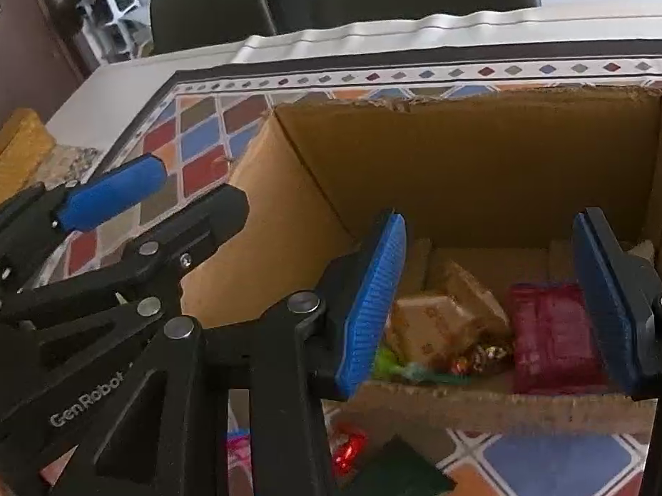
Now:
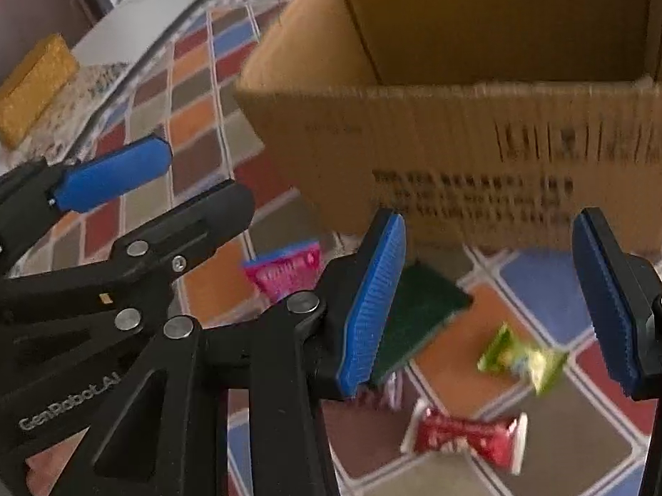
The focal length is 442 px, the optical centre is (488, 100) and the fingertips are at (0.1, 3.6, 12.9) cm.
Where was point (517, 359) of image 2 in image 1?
out of view
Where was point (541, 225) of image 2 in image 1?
[525, 403]
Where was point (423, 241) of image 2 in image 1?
[401, 419]
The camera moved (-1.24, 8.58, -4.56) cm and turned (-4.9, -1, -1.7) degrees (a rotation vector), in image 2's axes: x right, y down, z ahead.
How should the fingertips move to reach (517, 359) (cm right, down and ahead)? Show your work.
In image 1: out of view, so can't triangulate
Depth ~ 20.9 cm
Right of the camera ~ 1.6 cm
Down from the camera ~ 14.0 cm
Offset = (right, down, depth) - fingertips = (1.6, 14.0, 20.9) - (0.1, 3.6, 12.9) = (1.5, 10.4, 8.0) cm
If I closed now, would that point be between the fingertips? no
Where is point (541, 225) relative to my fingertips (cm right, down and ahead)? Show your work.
In image 1: (525, 403)
Lens distortion: too large to triangulate
Depth ~ 23.9 cm
Right of the camera ~ 2.9 cm
Down from the camera ~ 7.0 cm
Offset = (right, down, depth) - fingertips = (2.9, 7.0, 23.9) - (0.1, 3.6, 12.9) = (2.8, 3.4, 11.0) cm
If I closed now, would that point be between the fingertips? no
